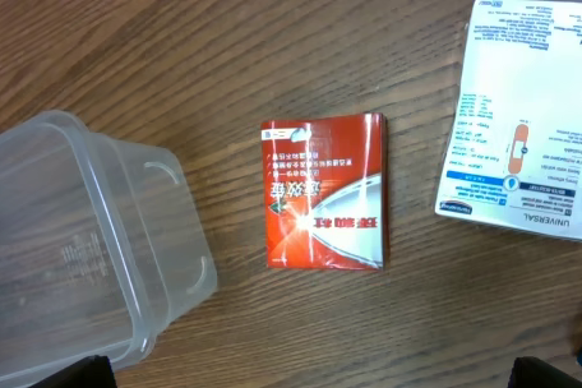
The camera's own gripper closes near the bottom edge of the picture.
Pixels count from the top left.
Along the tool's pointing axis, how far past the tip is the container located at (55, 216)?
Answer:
Still 23.2 centimeters.
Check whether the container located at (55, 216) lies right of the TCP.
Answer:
No.
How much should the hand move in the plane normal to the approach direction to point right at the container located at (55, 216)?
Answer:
You'd move 20.3 centimeters to the left and 5.8 centimeters down.
